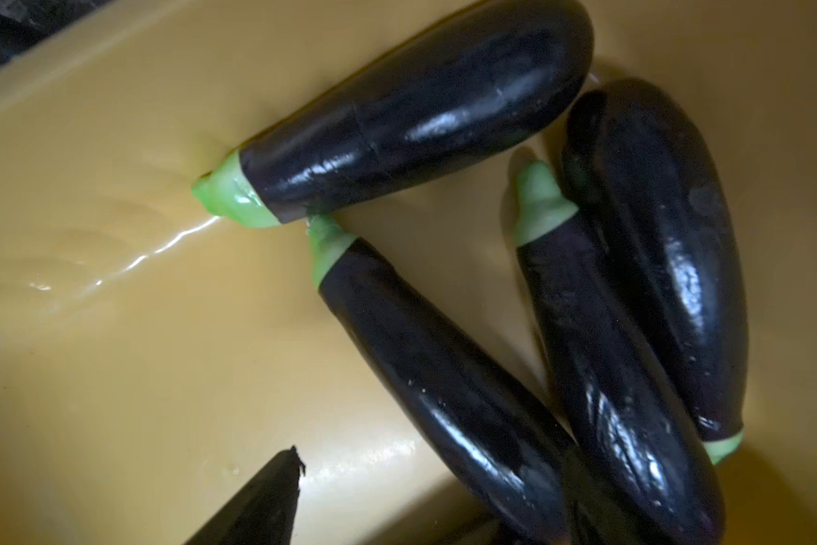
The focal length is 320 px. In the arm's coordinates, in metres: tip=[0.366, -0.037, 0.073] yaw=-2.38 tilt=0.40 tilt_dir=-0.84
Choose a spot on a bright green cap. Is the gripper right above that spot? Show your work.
Bright green cap: at (546, 208)
Where the gripper would land: (425, 429)
Offset right in the image ≈ 0.048 m
Offset up in the image ≈ 0.077 m
Image right, in the arm's axes = (cos(yaw), sin(yaw)) = (cos(-2.38), sin(-2.38)) = (-0.724, -0.690)
Image up, in the arm's axes = (-sin(yaw), cos(yaw)) = (0.690, -0.724)
Move = offset right × image right + offset up × image up = 0.048 × (-0.724, -0.690) + 0.077 × (0.690, -0.724) = (0.018, -0.089) m
Target = tip + move = (0.366, -0.037) + (0.018, -0.089) = (0.384, -0.126) m
Distance to move = √(0.018² + (-0.089)²) = 0.091 m
Lined up (within 0.02 m)? 0.091 ≥ 0.02, so no
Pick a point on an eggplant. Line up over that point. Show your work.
Eggplant: at (471, 86)
Where the gripper would land: (425, 429)
Offset right in the image ≈ 0.014 m
Offset up in the image ≈ 0.108 m
Image right, in the arm's axes = (cos(yaw), sin(yaw)) = (cos(-2.38), sin(-2.38)) = (-0.724, -0.690)
Image up, in the arm's axes = (-sin(yaw), cos(yaw)) = (0.690, -0.724)
Move = offset right × image right + offset up × image up = 0.014 × (-0.724, -0.690) + 0.108 × (0.690, -0.724) = (0.064, -0.088) m
Target = tip + move = (0.366, -0.037) + (0.064, -0.088) = (0.430, -0.125) m
Distance to move = √(0.064² + (-0.088)²) = 0.109 m
Lined up before moving (within 0.02 m)? 0.109 ≥ 0.02, so no
